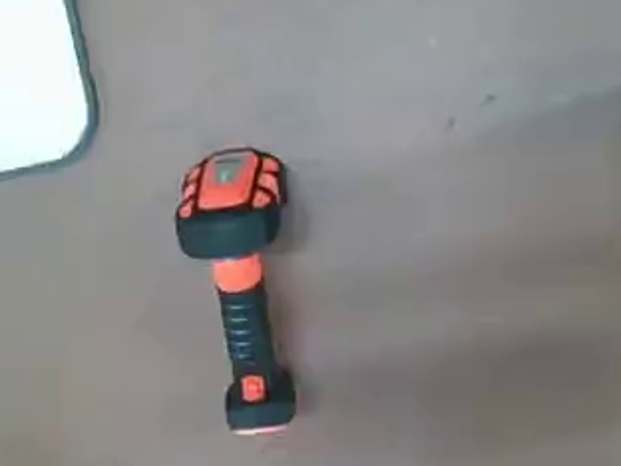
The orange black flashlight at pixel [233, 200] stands 9.9 centimetres high.
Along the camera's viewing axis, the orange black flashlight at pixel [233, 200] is 50.1 centimetres out.
